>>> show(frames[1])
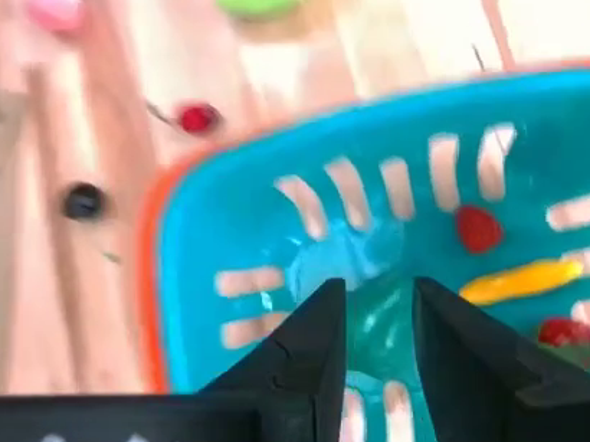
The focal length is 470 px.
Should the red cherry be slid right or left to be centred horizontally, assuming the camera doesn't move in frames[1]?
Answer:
left
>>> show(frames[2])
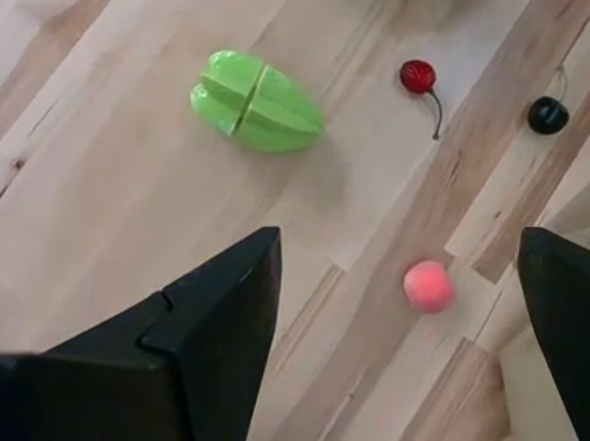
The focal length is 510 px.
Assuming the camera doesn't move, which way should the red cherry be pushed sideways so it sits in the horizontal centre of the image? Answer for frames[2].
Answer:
left
